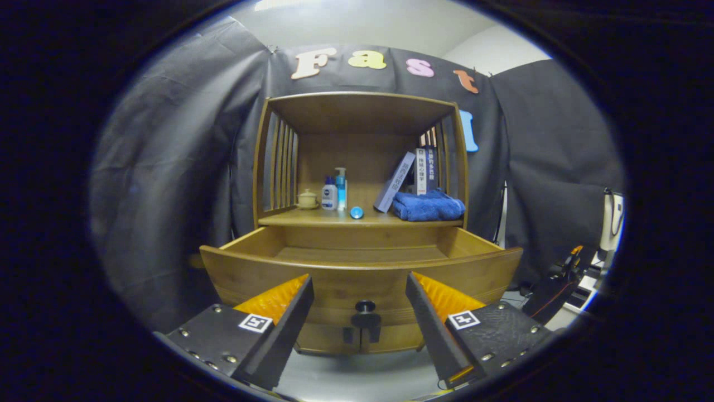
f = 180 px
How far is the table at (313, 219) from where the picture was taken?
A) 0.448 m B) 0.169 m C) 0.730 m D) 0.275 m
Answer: A) 0.448 m
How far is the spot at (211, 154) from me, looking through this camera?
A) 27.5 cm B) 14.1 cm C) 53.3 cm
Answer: C) 53.3 cm
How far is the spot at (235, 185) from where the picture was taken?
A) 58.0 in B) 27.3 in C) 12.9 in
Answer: B) 27.3 in
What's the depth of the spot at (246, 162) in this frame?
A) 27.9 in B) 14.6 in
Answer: A) 27.9 in
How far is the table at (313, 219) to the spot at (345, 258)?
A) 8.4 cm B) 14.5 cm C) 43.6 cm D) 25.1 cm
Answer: B) 14.5 cm
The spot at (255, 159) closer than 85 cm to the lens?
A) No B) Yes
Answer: B) Yes
